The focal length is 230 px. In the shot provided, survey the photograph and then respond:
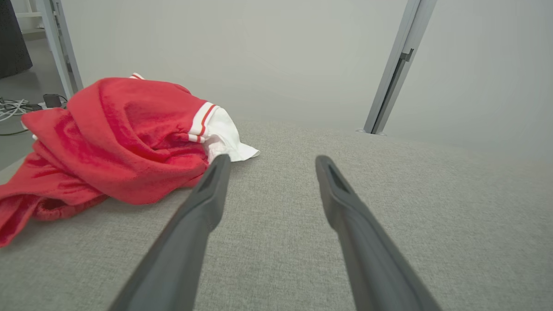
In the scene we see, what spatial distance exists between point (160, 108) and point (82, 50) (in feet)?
2.50

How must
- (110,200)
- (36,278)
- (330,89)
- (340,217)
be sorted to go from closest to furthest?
(340,217), (36,278), (110,200), (330,89)

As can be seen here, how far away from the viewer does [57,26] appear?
0.69 m

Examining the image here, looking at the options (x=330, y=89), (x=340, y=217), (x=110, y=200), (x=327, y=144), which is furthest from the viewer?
(x=330, y=89)

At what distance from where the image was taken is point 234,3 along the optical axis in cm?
59.1

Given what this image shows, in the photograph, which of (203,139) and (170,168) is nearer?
(170,168)

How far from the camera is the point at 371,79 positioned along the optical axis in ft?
2.16

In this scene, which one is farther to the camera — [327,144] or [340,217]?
[327,144]

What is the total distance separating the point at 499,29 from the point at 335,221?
2.666 ft

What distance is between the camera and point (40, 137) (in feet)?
0.62

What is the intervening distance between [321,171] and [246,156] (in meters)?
0.20

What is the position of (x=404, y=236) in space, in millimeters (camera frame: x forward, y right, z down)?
(227, 129, 82)

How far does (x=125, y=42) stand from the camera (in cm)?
68.3

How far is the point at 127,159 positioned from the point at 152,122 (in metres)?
0.06

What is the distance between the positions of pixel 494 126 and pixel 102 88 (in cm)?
98.5

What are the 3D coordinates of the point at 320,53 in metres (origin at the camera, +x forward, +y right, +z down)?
(0.634, 0.126, -0.291)

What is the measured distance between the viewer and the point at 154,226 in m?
0.21

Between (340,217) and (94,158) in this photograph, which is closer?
(340,217)

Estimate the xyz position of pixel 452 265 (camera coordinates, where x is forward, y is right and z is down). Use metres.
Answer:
(0.207, 0.164, 0.103)

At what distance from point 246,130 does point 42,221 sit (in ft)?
0.89

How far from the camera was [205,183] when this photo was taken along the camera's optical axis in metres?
0.09

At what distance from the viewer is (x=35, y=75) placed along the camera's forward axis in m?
1.40

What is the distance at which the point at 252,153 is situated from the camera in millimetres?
299
